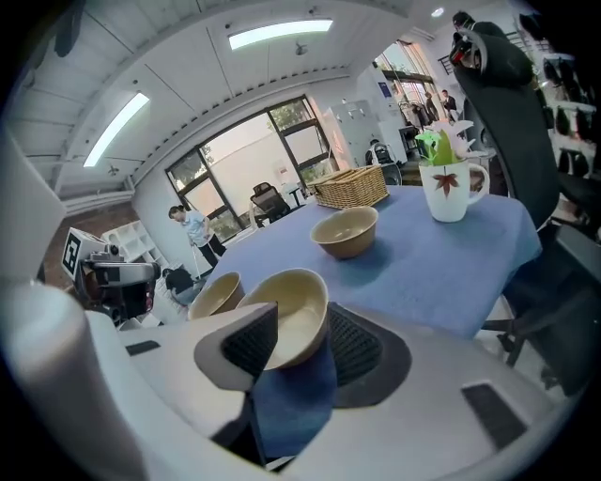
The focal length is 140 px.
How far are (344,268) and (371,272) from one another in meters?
0.044

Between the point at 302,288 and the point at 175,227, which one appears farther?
the point at 175,227

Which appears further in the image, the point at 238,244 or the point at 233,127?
the point at 233,127

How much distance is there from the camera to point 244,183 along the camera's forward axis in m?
2.891

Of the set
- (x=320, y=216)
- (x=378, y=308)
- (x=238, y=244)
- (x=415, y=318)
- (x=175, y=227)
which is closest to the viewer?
(x=415, y=318)

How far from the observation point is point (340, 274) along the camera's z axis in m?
0.206

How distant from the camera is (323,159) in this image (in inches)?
123.02

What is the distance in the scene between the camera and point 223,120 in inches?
85.13

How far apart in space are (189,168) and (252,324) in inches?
152.73

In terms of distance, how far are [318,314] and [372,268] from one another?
0.098m

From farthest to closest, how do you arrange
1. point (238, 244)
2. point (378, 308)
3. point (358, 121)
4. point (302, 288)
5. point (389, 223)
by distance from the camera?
point (358, 121) → point (238, 244) → point (389, 223) → point (302, 288) → point (378, 308)

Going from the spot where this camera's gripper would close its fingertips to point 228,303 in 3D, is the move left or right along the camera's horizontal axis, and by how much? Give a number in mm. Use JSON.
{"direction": "left", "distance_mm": 106}

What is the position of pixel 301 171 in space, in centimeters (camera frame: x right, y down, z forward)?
(-3.5, -151.1, 312.1)

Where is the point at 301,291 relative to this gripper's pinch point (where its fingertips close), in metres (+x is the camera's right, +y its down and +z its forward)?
(0.005, 0.019, 0.070)

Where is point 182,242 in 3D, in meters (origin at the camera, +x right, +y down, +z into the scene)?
(-2.818, 0.156, 2.707)

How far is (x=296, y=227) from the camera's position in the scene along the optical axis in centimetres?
48.3

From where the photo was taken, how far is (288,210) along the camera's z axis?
255.1cm

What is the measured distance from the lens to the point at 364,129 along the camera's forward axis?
2312 millimetres

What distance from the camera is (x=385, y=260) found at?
186mm

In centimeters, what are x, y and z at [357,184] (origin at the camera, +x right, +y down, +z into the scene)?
(13.5, -12.9, 33.0)

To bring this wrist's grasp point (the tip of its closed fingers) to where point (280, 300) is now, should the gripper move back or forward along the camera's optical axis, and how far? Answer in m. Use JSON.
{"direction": "forward", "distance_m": 0.076}

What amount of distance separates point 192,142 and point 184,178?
0.828 m

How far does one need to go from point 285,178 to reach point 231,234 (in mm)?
1841

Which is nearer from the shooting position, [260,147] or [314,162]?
[260,147]

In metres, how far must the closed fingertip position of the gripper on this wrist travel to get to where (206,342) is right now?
0.072

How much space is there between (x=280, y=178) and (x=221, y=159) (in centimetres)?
147.6

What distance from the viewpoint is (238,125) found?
96.47 inches
